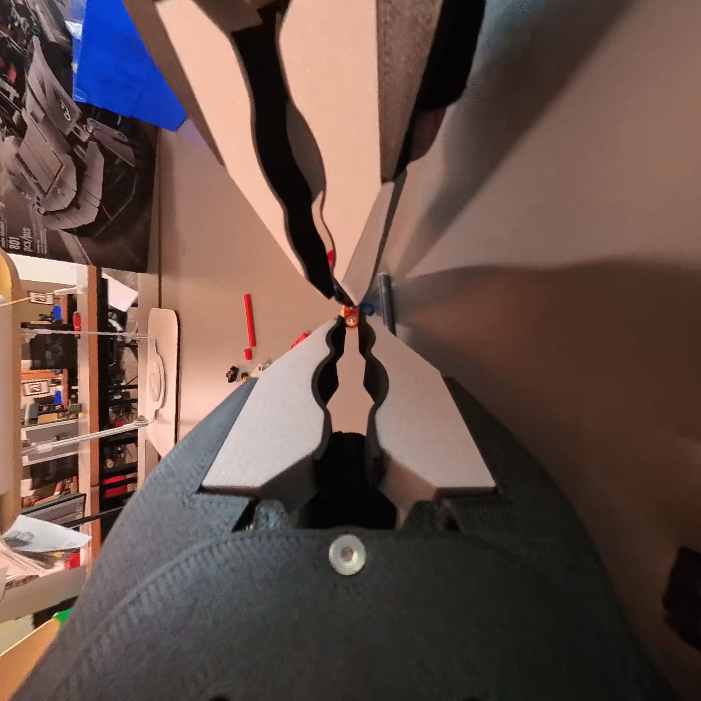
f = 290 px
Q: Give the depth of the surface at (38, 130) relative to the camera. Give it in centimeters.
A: 39.0
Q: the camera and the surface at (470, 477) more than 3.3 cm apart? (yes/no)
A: Yes
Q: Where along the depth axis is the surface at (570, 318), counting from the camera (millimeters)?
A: 100
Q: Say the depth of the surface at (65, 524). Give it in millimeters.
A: 1205
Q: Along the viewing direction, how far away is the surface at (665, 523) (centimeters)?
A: 8.5
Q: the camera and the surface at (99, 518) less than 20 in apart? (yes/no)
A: No
